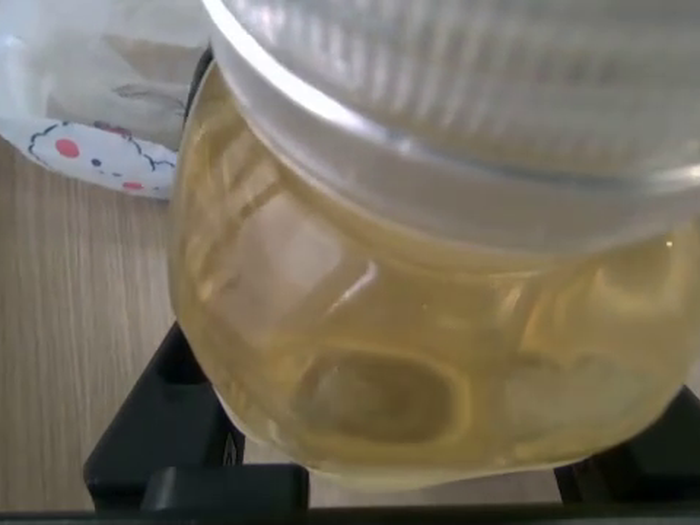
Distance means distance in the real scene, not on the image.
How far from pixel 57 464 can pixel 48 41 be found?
11.25 inches

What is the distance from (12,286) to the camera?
0.288 metres

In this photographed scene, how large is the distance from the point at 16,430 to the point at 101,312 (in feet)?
0.264

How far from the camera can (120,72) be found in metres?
0.408

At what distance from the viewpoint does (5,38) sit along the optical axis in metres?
0.305

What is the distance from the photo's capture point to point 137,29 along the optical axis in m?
0.414

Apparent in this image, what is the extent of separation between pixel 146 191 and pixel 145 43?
6.50 inches

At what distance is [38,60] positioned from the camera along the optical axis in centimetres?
33.8

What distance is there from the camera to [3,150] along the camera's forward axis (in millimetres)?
325

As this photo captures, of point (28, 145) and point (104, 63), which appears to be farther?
point (104, 63)

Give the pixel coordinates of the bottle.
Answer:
[441, 350]

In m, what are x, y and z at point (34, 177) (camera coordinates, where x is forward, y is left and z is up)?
(0.327, 0.222, 0.060)

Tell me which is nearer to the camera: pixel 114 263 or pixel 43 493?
pixel 43 493

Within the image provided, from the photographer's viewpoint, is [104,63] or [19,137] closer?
[19,137]

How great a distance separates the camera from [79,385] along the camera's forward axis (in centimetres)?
27.9

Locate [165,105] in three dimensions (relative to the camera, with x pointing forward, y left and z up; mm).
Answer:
(410, 161, 137)

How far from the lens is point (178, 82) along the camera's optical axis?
433 mm
